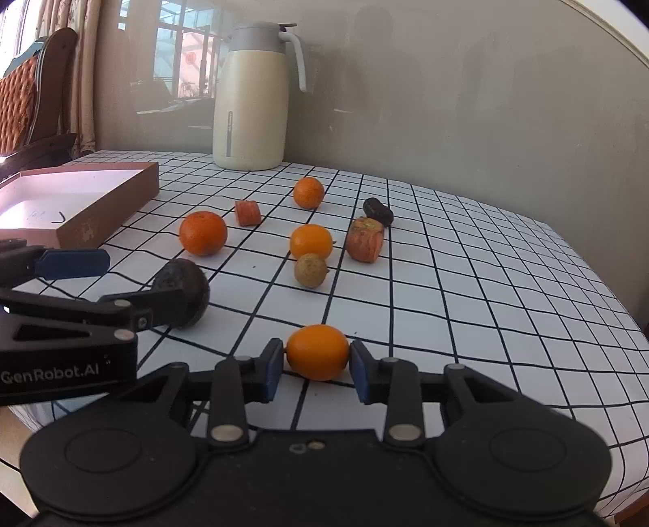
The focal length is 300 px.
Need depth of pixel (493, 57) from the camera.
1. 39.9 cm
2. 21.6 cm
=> 1
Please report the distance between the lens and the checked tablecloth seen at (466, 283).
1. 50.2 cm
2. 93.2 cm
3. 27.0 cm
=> 3
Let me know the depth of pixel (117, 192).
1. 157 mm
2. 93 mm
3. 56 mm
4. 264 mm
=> 4
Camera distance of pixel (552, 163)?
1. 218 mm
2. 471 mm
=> 2
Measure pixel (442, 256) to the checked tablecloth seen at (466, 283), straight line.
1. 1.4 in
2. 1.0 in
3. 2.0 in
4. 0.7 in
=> 3
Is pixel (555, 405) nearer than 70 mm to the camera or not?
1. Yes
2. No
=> 2
